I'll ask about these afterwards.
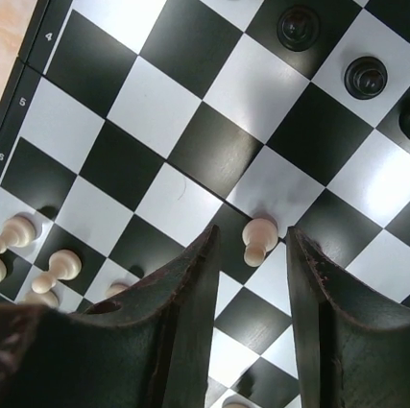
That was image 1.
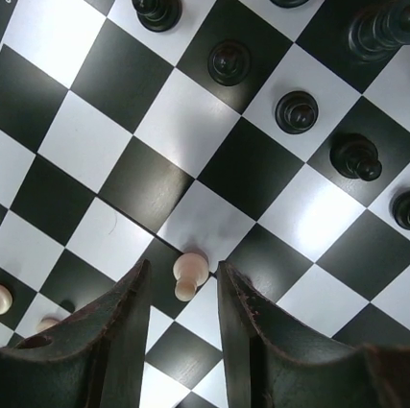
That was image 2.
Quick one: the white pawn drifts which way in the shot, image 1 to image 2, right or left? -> left
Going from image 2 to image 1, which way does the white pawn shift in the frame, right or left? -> right
